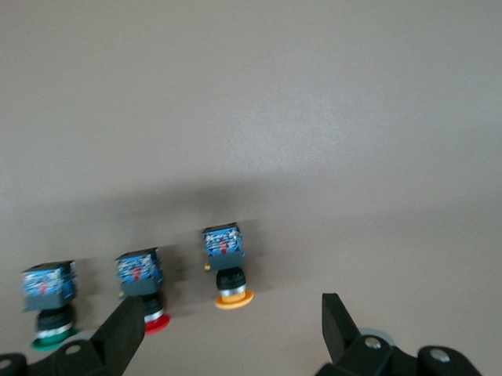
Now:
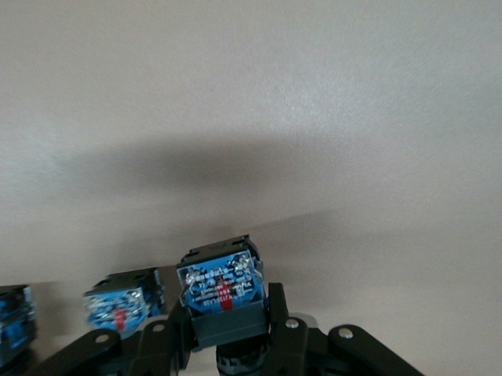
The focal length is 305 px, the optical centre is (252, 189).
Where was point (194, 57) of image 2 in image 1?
[183, 123]
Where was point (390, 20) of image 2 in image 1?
[289, 106]
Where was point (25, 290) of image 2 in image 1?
[71, 264]
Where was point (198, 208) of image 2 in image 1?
[184, 209]
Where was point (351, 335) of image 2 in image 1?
on the gripper
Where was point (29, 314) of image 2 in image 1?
[72, 280]
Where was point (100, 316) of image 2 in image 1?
[124, 272]
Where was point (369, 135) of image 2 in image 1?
[282, 166]
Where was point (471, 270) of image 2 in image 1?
[346, 245]
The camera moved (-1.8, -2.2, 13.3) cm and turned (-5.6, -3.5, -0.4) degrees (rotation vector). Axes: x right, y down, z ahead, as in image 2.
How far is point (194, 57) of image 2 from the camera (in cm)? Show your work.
Same point in image 1: (183, 123)
Lens distortion: small
Without the rotation = (183, 123) rotated by (5.6, 3.5, 0.4) degrees = (201, 92)
Parallax in y = 92 - 57 = 35 px
Pixels from centre = 92 - 189 = -97 px
Depth = (focal length * move down - pixels from centre * move ahead) / parallax = (305 * (-2.2) - (-97) * 13.3) / 35 = (-671 - (-1290.1)) / 35 = 619.1 / 35 = 17.7 cm
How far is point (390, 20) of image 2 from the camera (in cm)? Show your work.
Same point in image 1: (289, 106)
Lens distortion: small
Without the rotation = (289, 106) rotated by (5.6, 3.5, 0.4) degrees = (310, 72)
Parallax in x = 310 - 390 = -80 px
Pixels from centre = 310 - 252 = 58 px
Depth = (focal length * move right - pixels from centre * move ahead) / parallax = (305 * (-1.8) - 58 * 13.3) / (-80) = (-549 - 771.4) / (-80) = -1320.4 / (-80) = 16.5 cm
